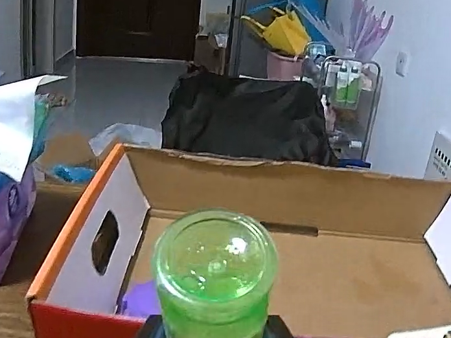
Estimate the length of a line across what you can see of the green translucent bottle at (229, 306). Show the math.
Real span ~ 2.8 cm
Opposite edges: (163, 320), (270, 298)
Apparent span = sqrt((270 - 163)**2 + (320 - 298)**2) = 109 px
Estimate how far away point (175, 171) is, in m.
0.431
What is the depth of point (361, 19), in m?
2.057
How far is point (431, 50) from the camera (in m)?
1.417
